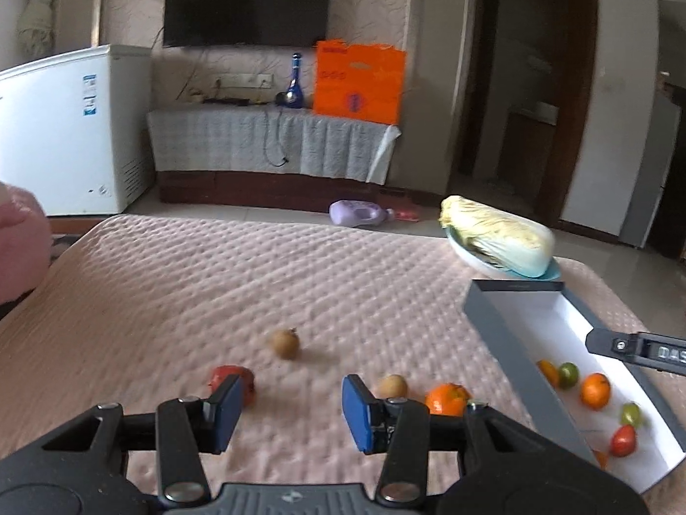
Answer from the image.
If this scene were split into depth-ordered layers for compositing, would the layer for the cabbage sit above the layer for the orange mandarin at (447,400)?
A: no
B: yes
A
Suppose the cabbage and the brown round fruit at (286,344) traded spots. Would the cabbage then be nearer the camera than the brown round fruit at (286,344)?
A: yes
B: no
A
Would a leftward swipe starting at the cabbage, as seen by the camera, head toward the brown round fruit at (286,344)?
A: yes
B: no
A
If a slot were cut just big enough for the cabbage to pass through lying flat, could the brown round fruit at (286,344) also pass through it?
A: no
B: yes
B
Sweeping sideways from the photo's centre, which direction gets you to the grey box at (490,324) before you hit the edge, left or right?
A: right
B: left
A
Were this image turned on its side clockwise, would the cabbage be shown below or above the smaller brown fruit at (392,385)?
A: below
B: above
A
